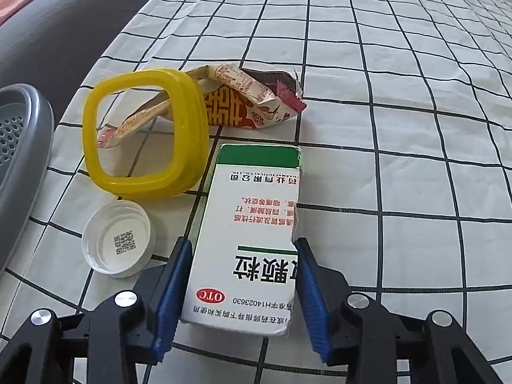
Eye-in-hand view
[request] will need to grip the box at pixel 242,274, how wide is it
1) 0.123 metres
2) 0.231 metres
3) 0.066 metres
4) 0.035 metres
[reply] 4)
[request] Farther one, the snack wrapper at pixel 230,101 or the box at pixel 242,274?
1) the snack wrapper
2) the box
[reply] 1)
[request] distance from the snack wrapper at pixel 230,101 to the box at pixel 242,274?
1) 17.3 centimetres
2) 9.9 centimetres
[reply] 2)
